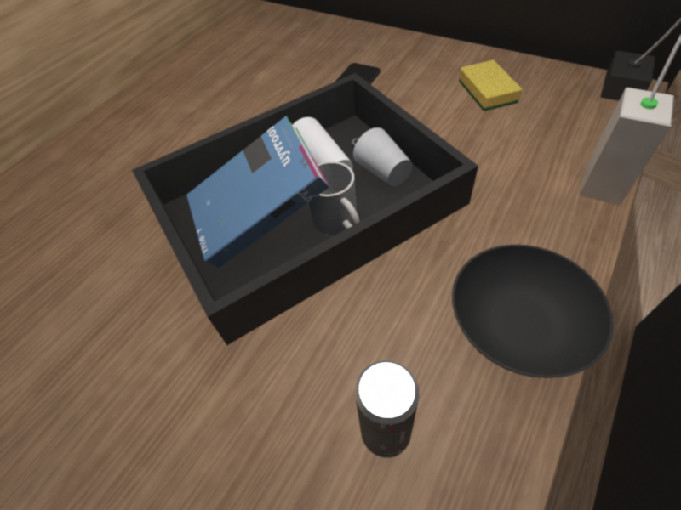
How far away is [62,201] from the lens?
71.4cm

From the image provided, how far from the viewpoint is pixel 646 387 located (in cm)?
101.5

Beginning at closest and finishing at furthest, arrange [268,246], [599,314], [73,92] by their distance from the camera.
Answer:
[599,314], [268,246], [73,92]

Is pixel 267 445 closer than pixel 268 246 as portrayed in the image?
Yes

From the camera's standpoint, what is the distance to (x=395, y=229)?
0.57 metres

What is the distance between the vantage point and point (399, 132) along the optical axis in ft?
2.24

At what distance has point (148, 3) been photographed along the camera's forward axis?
88.8 centimetres

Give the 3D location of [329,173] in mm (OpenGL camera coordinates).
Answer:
(-16, 116, -610)

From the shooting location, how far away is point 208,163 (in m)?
0.68

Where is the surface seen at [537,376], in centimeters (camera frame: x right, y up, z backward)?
(20.0, -12.3, -43.1)

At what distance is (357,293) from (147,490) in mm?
318

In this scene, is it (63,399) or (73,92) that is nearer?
(63,399)

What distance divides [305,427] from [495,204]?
413 mm

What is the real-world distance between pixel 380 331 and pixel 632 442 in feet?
2.69

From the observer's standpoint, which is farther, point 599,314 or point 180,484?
point 599,314

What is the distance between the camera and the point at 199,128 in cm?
80.4

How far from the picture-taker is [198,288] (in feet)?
1.62

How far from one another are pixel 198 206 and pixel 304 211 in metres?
0.15

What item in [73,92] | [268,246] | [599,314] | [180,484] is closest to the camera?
[180,484]

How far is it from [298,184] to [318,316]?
16.8 cm

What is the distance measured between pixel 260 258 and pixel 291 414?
8.80 inches

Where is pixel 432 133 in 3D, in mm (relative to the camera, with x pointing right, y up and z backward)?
(135, 180, -627)

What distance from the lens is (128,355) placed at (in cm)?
53.4
